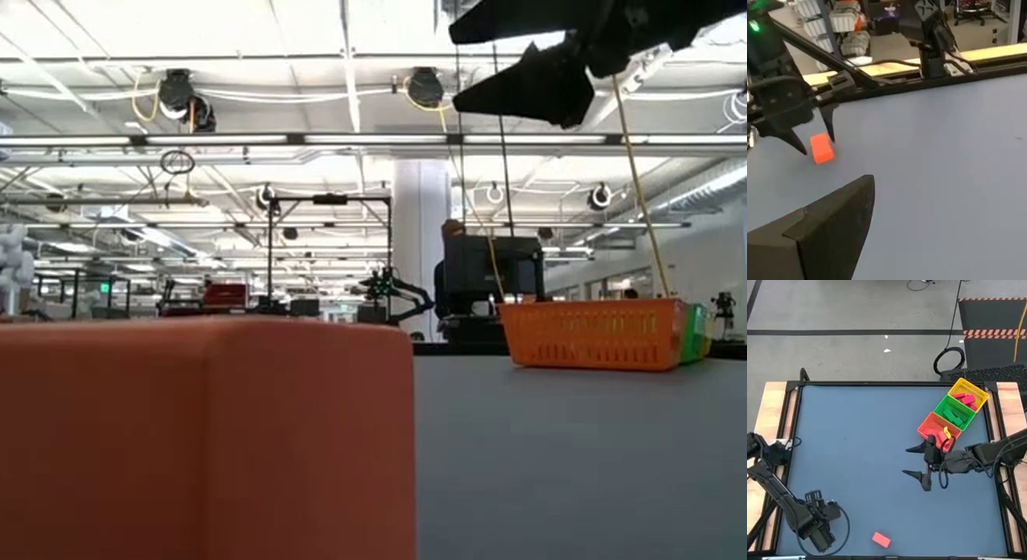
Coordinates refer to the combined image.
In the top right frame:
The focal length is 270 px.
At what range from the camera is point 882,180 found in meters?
0.383

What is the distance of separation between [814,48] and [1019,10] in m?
2.405

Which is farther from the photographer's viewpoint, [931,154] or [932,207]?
[931,154]

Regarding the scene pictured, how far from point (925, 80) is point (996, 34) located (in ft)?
9.213

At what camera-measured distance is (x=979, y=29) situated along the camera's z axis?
10.227 feet

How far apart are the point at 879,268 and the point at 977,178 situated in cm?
16.6

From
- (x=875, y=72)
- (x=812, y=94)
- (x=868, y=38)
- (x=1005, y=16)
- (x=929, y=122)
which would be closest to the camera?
(x=812, y=94)

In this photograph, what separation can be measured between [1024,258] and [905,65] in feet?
1.719

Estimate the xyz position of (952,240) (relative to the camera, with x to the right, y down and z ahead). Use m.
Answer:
(0.072, 0.111, 0.287)

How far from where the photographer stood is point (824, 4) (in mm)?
2323

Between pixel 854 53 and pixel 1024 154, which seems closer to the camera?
pixel 1024 154

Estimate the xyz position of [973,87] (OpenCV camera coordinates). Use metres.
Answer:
(0.181, -0.112, 0.544)

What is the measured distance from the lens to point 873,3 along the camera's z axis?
3.271 meters

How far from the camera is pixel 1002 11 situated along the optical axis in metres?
2.510

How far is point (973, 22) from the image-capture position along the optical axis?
334.6cm

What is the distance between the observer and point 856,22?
259.8 centimetres

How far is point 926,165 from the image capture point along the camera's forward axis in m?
0.387
